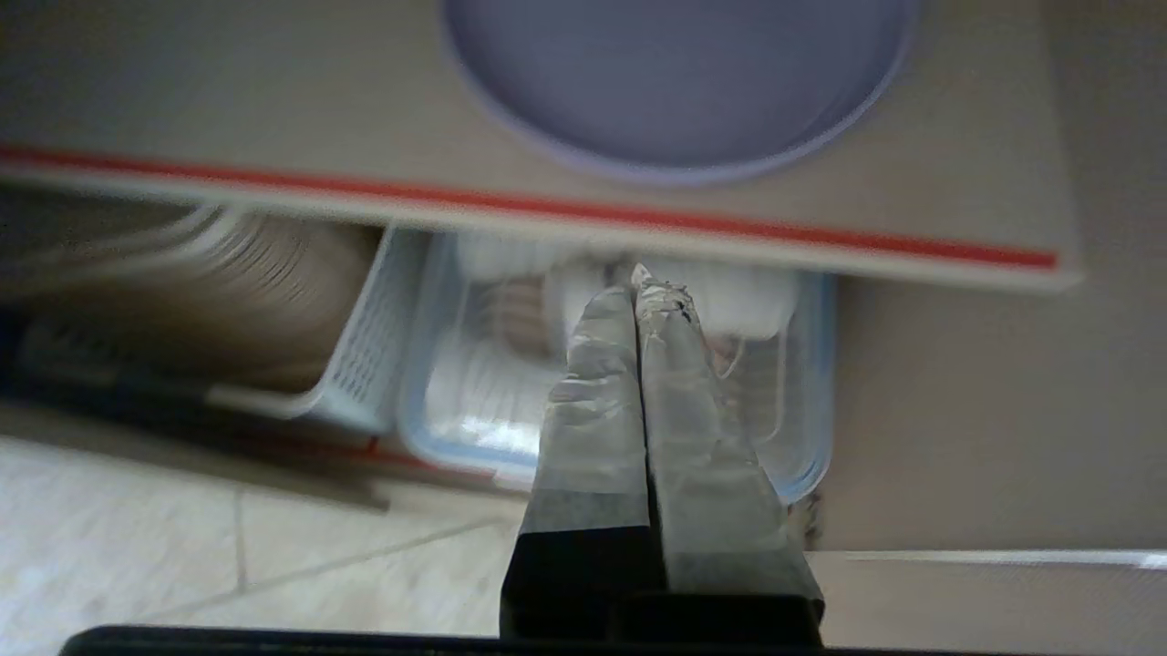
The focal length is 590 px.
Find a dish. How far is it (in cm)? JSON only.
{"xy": [675, 83], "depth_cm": 26.6}
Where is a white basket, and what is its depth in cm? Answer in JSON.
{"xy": [364, 363], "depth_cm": 50.5}
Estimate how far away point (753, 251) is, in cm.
24.4
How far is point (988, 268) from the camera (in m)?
0.228
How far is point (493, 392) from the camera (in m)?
0.417
